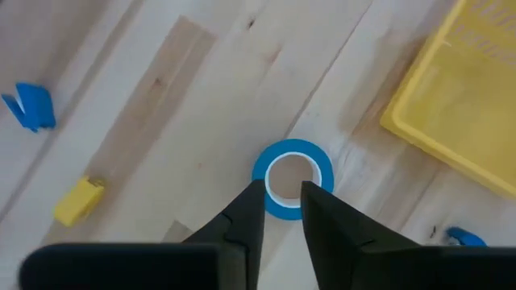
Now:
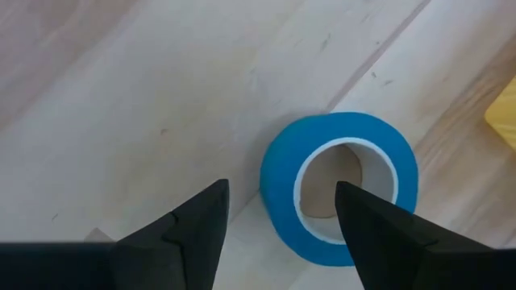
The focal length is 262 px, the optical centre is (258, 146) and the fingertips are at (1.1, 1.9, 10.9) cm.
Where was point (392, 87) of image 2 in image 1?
[320, 117]
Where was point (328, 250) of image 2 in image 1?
[283, 210]
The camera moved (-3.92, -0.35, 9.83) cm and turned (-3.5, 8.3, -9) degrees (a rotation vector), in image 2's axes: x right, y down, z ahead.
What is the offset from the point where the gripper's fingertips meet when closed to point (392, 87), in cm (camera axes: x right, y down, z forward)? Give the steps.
Same point in image 1: (320, 117)
Lens distortion: small
Without the rotation = (320, 117) rotated by (3.5, -8.3, 9) degrees = (286, 109)
Shift in x = 286 - 392 = -106 px
Pixels from centre = 286 - 258 = 28 px
Depth = (focal length · move right - pixels from centre · move ahead) / shift = (262 · (-3.92) - 28 · 9.83) / (-106) = (-1027.04 - 275.24) / (-106) = -1302.28 / (-106) = 12.3 cm
Right of the camera = (x - centre x) · depth / focal length = (392 - 258) · 12.3 / 262 = 6.3 cm
Down from the camera = (y - centre y) · depth / focal length = (87 - 146) · 12.3 / 262 = -2.8 cm
From the fingertips = (right, down, depth) - fingertips = (6.3, -2.8, 12.3) - (1.1, 1.9, 10.9) = (5.2, -4.7, 1.4) cm
Between the fingers? no
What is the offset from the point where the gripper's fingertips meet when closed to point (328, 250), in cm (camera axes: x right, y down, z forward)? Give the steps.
Same point in image 1: (283, 210)
Lens distortion: small
Without the rotation = (283, 210) rotated by (3.5, -8.3, 9) degrees = (236, 193)
Shift in x = 236 - 328 = -92 px
Pixels from centre = 236 - 258 = -22 px
Depth = (focal length · move right - pixels from centre · move ahead) / shift = (262 · (-3.92) - (-22) · 9.83) / (-92) = (-1027.04 - (-216.26)) / (-92) = -810.78 / (-92) = 8.8 cm
Right of the camera = (x - centre x) · depth / focal length = (328 - 258) · 8.8 / 262 = 2.4 cm
Down from the camera = (y - centre y) · depth / focal length = (250 - 146) · 8.8 / 262 = 3.5 cm
From the fingertips = (right, down, depth) - fingertips = (2.4, 3.5, 8.8) - (1.1, 1.9, 10.9) = (1.3, 1.6, -2.1) cm
Between the fingers? maybe
